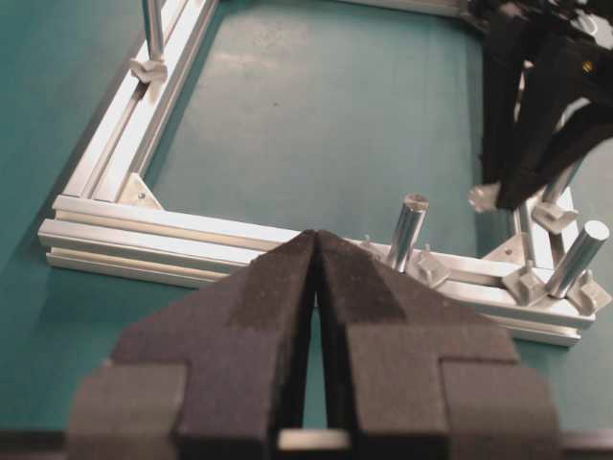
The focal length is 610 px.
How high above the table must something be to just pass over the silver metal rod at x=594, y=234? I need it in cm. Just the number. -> 7.8
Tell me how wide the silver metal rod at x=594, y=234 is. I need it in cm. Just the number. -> 1.2
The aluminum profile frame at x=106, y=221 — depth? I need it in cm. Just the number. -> 34.3
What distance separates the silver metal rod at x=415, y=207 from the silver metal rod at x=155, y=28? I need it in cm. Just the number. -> 23.1
